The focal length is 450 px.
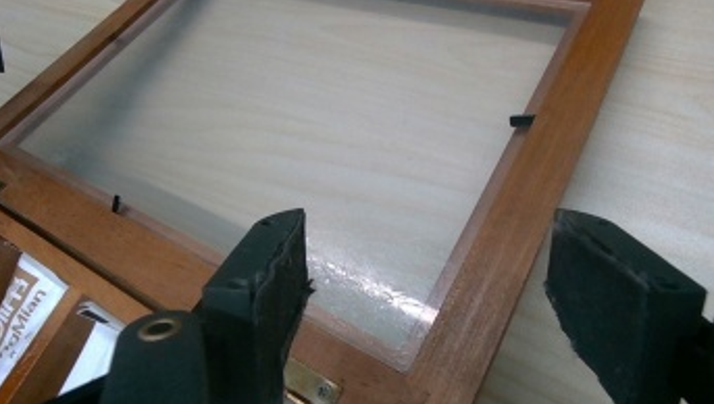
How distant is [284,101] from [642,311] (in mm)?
196

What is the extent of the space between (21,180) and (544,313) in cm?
21.4

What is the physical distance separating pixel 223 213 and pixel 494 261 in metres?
0.136

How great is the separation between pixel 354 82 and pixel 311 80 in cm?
2.4

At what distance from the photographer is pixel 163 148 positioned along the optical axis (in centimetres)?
24.6

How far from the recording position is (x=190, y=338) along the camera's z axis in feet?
0.209

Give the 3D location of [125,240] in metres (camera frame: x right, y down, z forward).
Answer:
(-0.080, 0.014, 0.163)

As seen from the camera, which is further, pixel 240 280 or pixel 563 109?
pixel 563 109

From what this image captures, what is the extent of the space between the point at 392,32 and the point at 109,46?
0.150 meters

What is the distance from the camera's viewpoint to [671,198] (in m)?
0.151

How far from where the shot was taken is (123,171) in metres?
0.249

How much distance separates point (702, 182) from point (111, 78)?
311 millimetres

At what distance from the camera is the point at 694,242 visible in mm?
143

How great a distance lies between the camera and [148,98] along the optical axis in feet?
0.876

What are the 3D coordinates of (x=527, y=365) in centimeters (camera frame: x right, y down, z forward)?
(5.7, 5.5, 14.6)

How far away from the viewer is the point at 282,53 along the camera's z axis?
246 mm

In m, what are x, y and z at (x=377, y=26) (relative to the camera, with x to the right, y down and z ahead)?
(0.011, -0.089, 0.230)

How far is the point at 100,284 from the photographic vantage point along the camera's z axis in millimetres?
154

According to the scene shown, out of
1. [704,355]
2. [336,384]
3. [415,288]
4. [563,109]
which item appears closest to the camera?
[704,355]

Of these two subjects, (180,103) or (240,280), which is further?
(180,103)

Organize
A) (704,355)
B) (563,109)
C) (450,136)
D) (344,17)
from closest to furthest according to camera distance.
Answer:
(704,355) < (563,109) < (450,136) < (344,17)

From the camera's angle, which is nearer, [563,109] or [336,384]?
[336,384]

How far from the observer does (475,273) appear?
12.3cm
